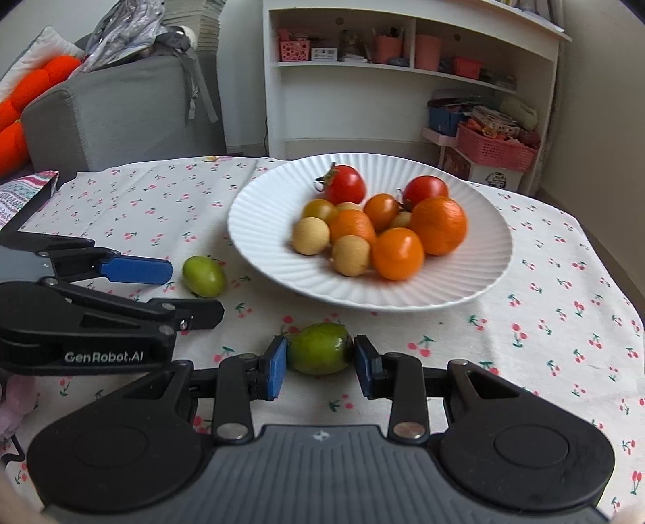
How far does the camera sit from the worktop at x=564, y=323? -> 16.9 cm
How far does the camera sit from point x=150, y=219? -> 28.1 cm
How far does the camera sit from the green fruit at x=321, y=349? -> 13.0 cm
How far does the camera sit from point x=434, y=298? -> 15.0 cm
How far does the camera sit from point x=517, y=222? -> 27.1 cm
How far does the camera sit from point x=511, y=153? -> 84.3 cm
